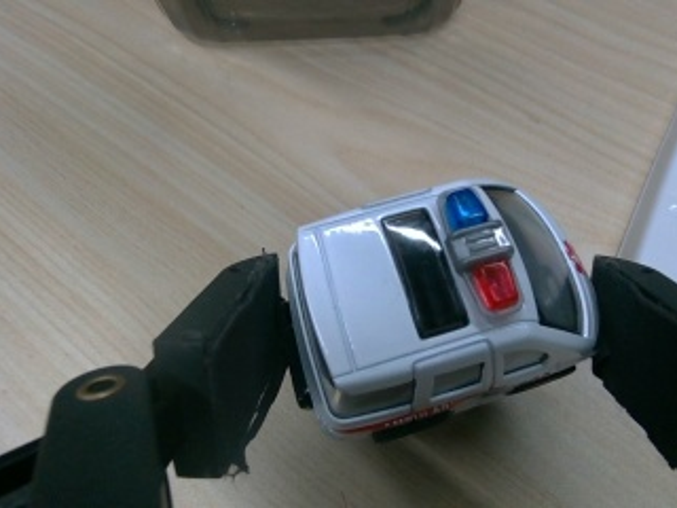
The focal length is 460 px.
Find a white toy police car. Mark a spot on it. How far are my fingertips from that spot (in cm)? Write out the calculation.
Where the fingertips would meet: pixel (431, 280), depth ≈ 11.2 cm
White toy police car: pixel (438, 307), depth ≈ 7.3 cm
Ahead = object depth - fingertip depth = 7.3 - 11.2 = -3.9 cm
Right of the fingertips ≈ -0.2 cm
Down from the fingertips ≈ 0.2 cm
Distance = √(ahead² + right² + down²) = √((-3.9)² + (-0.2)² + 0.2²) = 3.9 cm
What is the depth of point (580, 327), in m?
0.080
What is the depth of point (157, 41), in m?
0.191
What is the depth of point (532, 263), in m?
0.082
